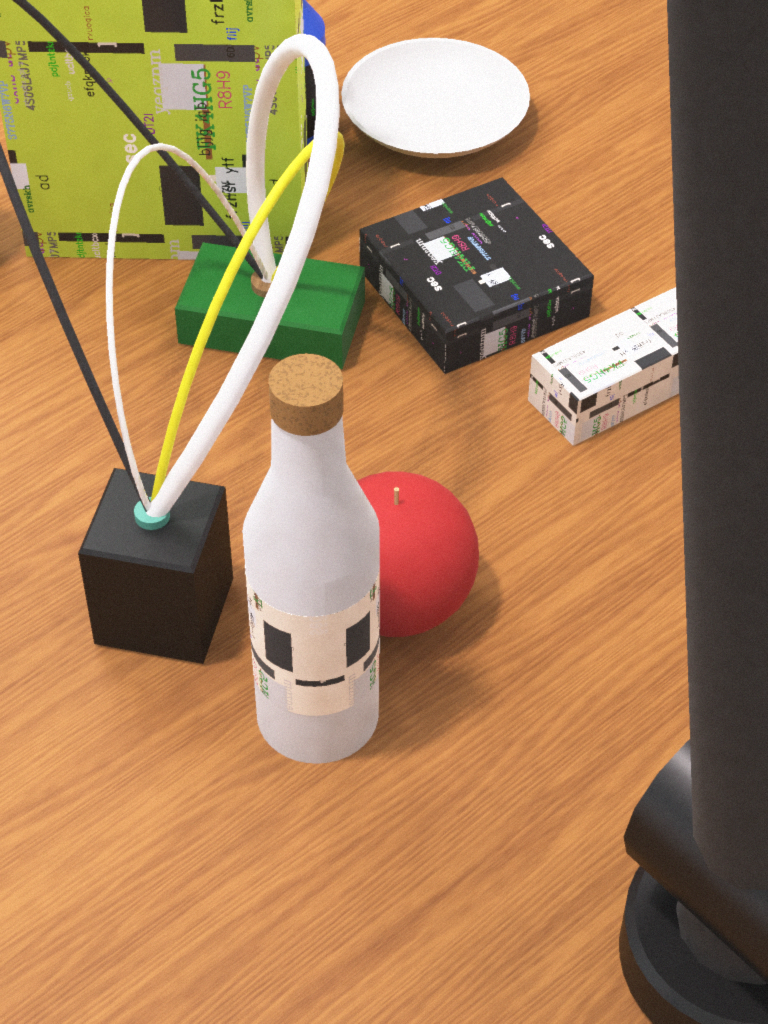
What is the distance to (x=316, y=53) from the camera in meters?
0.875

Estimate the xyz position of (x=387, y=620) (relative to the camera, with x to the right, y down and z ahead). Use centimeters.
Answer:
(0.2, 5.3, 94.4)

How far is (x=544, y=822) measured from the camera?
91.2cm

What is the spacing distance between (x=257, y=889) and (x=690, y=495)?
1.310 ft

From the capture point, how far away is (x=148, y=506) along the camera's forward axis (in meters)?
0.927

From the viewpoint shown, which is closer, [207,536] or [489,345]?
[207,536]

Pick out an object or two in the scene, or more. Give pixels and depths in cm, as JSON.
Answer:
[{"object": "box", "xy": [475, 274], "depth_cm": 111.3}, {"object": "bowl", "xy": [435, 97], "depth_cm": 127.1}]

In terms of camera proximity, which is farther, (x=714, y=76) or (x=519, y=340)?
(x=519, y=340)

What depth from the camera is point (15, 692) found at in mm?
960

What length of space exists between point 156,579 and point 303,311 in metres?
0.233

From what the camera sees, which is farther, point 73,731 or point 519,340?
point 519,340

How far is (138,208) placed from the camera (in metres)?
1.141

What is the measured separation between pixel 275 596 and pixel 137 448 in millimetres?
253

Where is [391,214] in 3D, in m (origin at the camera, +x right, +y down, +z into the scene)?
(0.005, -0.184, 1.199)

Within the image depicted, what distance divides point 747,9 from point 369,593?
495 millimetres

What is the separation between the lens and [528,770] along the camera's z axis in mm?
931

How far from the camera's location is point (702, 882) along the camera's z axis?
0.774 metres

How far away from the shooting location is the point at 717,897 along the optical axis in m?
0.770
